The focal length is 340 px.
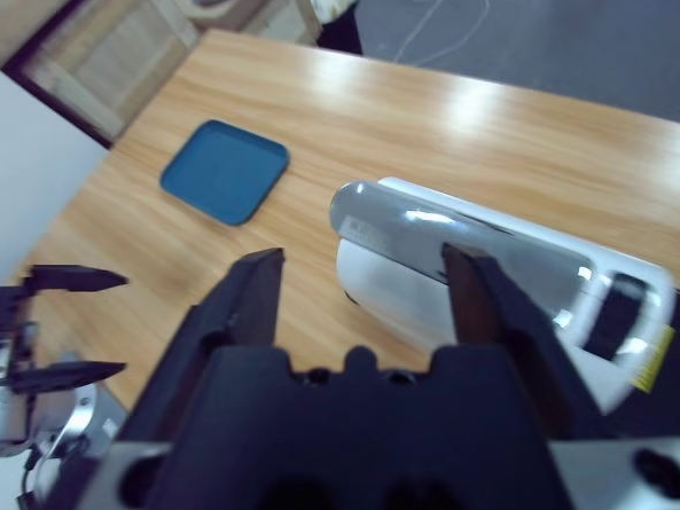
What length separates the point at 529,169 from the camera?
44.7cm

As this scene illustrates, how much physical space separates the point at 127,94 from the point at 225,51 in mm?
352

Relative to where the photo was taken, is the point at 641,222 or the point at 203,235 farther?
the point at 203,235

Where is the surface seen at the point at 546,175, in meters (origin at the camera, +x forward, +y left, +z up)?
(0.436, -0.271, 0.104)

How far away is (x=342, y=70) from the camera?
636mm

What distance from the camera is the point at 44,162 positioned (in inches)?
28.28

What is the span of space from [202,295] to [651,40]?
6.313ft

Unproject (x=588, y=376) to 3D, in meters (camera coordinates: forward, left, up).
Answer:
(0.171, -0.132, -0.065)

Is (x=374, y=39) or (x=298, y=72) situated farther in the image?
(x=374, y=39)

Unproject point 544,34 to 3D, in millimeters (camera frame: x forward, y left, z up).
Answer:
(1480, -904, 977)

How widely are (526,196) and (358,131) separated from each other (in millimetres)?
281

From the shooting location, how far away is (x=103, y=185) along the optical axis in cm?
72.2

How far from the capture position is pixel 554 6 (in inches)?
60.25

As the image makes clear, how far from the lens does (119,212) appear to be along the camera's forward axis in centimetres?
67.1

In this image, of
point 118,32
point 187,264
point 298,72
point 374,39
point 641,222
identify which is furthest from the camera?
point 374,39

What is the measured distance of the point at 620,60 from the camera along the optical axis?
131.8cm

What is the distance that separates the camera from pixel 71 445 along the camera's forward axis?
0.480 meters

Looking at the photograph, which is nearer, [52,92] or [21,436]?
[21,436]

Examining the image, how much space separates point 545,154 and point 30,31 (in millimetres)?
1043

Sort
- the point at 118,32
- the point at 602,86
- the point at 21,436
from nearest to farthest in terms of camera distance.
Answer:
1. the point at 21,436
2. the point at 118,32
3. the point at 602,86

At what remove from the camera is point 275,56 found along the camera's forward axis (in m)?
0.712

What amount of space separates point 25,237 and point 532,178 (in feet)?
3.137

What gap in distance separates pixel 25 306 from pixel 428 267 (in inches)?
13.14
